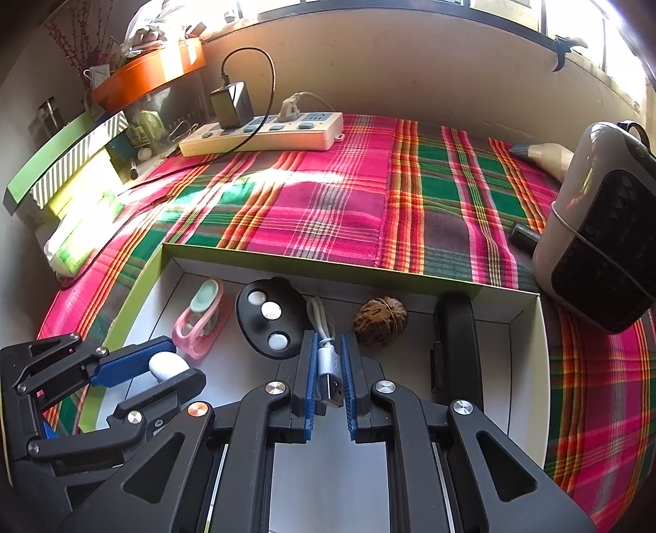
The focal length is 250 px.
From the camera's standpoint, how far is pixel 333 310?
144 millimetres

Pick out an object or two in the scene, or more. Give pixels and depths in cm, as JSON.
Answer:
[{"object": "walnut", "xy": [381, 322], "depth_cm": 10.8}, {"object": "knob", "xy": [164, 365], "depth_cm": 10.8}]

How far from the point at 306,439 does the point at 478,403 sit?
72 millimetres

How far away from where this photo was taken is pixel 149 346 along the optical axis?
11.4 cm

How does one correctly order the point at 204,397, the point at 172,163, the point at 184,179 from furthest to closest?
the point at 172,163 > the point at 184,179 > the point at 204,397

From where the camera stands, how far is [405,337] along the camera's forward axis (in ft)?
0.428

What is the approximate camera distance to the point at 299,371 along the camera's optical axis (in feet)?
0.284

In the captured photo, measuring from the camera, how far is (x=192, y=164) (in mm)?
307

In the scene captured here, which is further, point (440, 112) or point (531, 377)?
point (440, 112)

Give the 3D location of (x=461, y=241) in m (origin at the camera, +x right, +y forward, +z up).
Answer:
(0.099, 0.166, 0.025)

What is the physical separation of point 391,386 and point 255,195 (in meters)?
0.206

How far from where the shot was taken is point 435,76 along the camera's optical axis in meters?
0.284

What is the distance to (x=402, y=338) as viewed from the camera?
131 millimetres

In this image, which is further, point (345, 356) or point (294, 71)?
point (294, 71)

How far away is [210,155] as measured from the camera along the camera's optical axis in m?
0.311

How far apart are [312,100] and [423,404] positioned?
487 millimetres

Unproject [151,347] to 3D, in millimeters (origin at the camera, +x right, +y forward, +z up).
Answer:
(-99, 114, -41)

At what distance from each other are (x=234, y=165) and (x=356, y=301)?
0.237 metres
